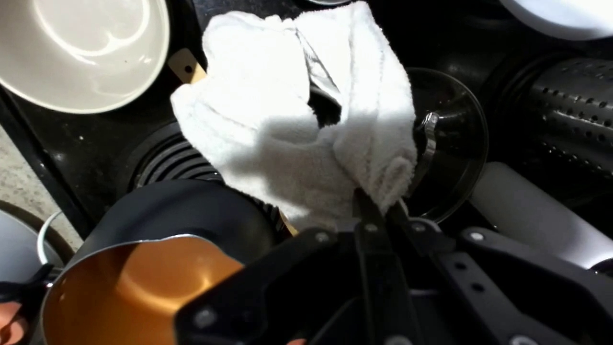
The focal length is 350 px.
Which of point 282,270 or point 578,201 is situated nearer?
point 282,270

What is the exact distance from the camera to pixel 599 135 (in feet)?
1.142

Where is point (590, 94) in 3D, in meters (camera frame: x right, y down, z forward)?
(0.289, -0.082, 0.362)

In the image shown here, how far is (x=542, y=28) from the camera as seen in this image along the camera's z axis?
28.6 cm

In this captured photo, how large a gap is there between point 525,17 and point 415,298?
282 millimetres

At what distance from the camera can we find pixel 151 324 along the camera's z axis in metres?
0.466

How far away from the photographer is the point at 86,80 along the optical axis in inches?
13.28

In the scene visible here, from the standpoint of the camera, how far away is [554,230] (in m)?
0.361

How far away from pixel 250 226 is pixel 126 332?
224 mm

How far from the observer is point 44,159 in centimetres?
39.3

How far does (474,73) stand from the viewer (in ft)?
1.414

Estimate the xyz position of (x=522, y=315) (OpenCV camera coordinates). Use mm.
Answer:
(46, 31, 77)

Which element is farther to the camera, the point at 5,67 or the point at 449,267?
the point at 5,67

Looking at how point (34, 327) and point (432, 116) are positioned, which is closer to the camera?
point (34, 327)

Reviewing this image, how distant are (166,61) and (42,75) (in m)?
0.109

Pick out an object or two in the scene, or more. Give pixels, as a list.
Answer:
- towel [282,158]

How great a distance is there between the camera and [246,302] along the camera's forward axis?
0.294 feet

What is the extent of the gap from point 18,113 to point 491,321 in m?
0.468
